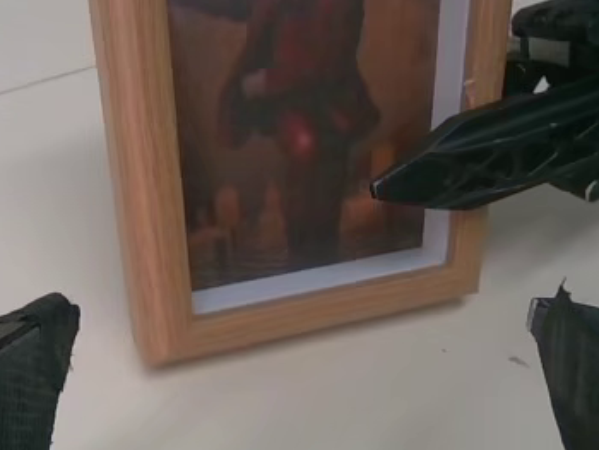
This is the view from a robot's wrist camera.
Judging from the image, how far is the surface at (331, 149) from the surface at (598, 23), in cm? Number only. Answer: 9.0
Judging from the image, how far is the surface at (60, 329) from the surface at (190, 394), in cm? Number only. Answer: 11.4
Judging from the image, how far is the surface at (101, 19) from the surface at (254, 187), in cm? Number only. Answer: 6.2
